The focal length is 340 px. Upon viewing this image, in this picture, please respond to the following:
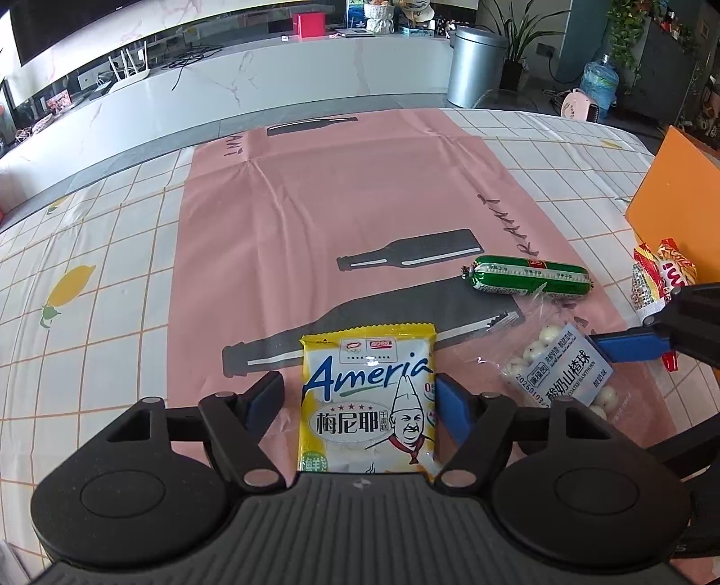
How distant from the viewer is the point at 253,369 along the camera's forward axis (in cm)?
16.8

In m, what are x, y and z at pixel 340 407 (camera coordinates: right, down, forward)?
(-0.009, 0.047, 0.142)

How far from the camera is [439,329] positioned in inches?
7.30

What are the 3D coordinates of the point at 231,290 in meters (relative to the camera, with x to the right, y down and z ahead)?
(-0.081, -0.006, 0.199)

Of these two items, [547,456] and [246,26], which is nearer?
[547,456]

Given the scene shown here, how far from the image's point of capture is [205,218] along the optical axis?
0.782 ft

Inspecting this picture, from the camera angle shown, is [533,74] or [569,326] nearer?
[569,326]

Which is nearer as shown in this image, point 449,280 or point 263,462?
point 263,462

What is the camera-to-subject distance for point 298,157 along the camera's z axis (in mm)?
286

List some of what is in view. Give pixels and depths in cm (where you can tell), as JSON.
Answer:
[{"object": "white counter", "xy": [270, 90], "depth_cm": 124.8}, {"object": "checked tablecloth", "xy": [104, 252], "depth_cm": 21.9}, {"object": "metal bin", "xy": [477, 68], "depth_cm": 120.5}, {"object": "pink cloth", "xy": [338, 203], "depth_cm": 24.7}, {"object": "orange box", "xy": [675, 194]}]

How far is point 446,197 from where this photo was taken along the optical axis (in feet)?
0.838

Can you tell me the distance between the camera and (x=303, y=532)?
46 mm

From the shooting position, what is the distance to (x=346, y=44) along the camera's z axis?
3.848 ft

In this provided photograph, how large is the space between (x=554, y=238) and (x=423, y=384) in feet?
0.583

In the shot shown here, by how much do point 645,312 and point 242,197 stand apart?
1.041 ft

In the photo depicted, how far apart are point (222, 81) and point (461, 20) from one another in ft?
4.390

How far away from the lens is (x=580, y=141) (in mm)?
359

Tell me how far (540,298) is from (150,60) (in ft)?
5.903
